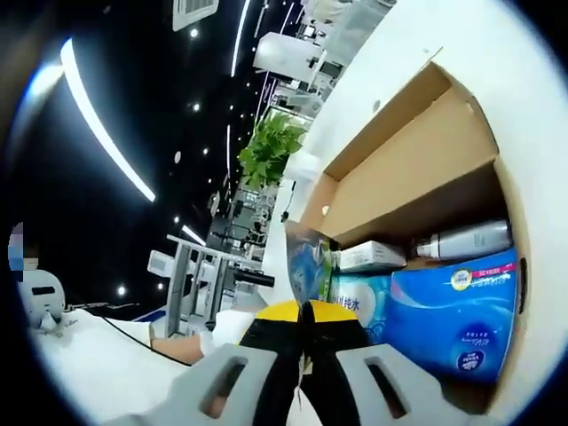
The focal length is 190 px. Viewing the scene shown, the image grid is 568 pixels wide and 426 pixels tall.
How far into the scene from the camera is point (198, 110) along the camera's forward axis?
2983mm

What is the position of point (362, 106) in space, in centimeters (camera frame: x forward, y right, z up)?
(47.3, 19.7, 33.4)

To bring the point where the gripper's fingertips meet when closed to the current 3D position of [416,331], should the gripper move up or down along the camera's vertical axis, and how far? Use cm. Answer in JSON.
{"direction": "down", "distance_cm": 4.0}

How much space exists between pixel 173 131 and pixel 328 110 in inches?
117.32

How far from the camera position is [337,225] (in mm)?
261

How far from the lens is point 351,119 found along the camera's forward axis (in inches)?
21.03

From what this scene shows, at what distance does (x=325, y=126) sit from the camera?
2.753 ft

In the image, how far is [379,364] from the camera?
0.050m

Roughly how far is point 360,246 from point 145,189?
107.79 inches

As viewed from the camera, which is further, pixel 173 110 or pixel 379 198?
pixel 173 110

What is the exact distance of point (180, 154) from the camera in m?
2.958

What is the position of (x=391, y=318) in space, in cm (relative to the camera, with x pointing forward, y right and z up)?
(14.7, 9.2, -9.9)

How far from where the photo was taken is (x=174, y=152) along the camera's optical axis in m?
2.719

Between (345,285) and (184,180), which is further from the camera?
(184,180)

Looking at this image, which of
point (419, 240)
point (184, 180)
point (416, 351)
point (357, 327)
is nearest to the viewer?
point (357, 327)

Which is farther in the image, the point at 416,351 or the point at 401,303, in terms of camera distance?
the point at 401,303

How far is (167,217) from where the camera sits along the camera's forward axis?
2915 mm

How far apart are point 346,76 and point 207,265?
249.3 cm

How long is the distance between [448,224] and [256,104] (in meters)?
6.446

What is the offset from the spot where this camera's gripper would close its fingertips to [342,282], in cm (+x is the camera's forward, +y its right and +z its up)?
(12.5, 5.3, -3.9)

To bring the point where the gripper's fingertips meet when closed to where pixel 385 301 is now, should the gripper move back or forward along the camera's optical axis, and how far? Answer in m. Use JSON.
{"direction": "forward", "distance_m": 0.042}

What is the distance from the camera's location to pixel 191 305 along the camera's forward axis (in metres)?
2.554

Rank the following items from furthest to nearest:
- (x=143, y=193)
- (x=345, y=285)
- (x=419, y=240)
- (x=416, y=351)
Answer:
1. (x=143, y=193)
2. (x=345, y=285)
3. (x=419, y=240)
4. (x=416, y=351)

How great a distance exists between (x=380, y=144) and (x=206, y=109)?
425.3 centimetres

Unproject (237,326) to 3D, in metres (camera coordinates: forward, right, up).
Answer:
(0.214, -0.082, -0.148)

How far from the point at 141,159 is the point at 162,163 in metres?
0.559

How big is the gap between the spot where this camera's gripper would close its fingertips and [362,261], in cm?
11.2
